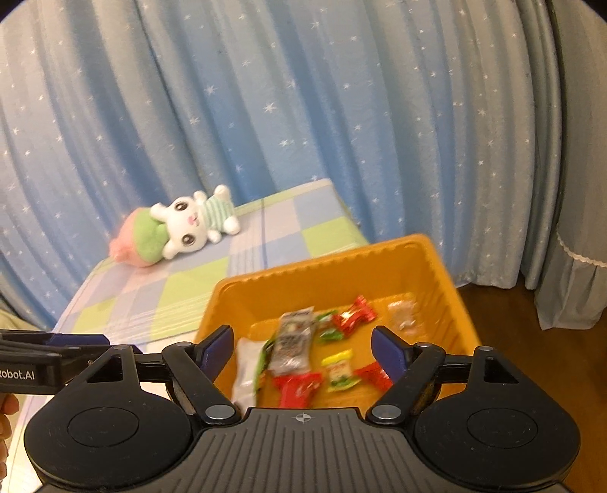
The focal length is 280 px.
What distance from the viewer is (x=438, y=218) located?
2.646 feet

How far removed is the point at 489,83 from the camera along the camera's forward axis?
0.646m

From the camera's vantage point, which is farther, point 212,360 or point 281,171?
point 281,171

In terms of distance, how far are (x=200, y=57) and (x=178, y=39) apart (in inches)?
3.34

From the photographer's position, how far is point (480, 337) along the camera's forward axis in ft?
3.190

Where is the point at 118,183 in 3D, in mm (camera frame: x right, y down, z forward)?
(-565, -243, 717)

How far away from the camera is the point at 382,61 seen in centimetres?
60.7

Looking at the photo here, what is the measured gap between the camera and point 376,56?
0.607 m

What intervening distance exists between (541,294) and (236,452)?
1367mm

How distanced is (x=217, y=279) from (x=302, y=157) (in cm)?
40.9

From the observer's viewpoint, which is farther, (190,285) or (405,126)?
(405,126)

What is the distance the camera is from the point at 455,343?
0.206 m

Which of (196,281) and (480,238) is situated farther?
(480,238)

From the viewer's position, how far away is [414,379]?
69 mm

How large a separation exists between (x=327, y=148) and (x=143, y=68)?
554 millimetres

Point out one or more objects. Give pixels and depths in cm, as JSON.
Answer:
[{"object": "grey packet", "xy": [294, 341], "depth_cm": 30.2}, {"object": "orange basket", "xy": [326, 269], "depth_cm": 33.1}, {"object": "white pouch", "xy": [247, 372], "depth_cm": 28.6}]

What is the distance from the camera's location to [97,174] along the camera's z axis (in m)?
0.674

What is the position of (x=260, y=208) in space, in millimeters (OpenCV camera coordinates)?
(-101, -129, 669)
